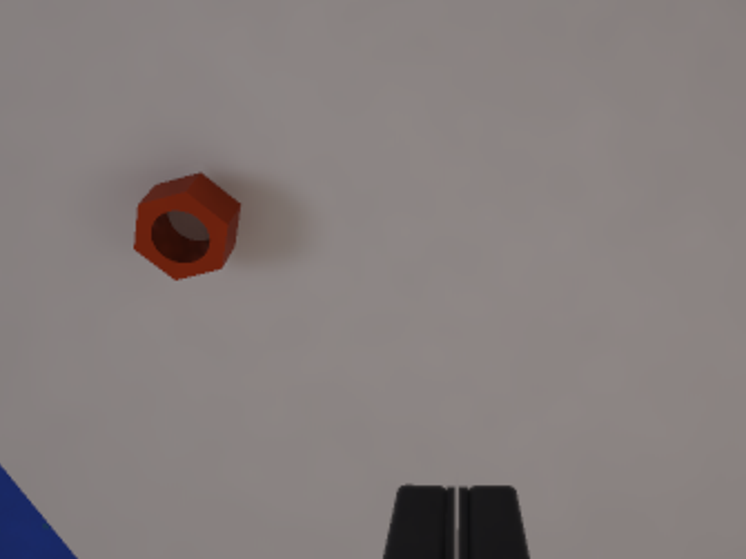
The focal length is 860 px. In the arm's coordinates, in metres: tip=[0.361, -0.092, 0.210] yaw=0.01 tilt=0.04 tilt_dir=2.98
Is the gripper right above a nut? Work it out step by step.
Nut: at (174, 243)
Where the gripper would land: (481, 124)
Offset right in the image ~ -0.090 m
Offset up in the image ~ -0.038 m
Image right, in the arm's axes = (cos(yaw), sin(yaw)) = (cos(0.01), sin(0.01)) = (1.000, 0.010)
Image up, in the arm's axes = (-sin(yaw), cos(yaw)) = (-0.010, 1.000)
Move = offset right * image right + offset up * image up = -0.090 * (1.000, 0.010) + (-0.038) * (-0.010, 1.000) = (-0.090, -0.039) m
Target = tip + move = (0.361, -0.092) + (-0.090, -0.039) = (0.271, -0.131) m
Distance to move = sqrt((-0.090)**2 + (-0.039)**2) = 0.098 m
Lined up (within 0.02 m)? 0.098 >= 0.02, so no
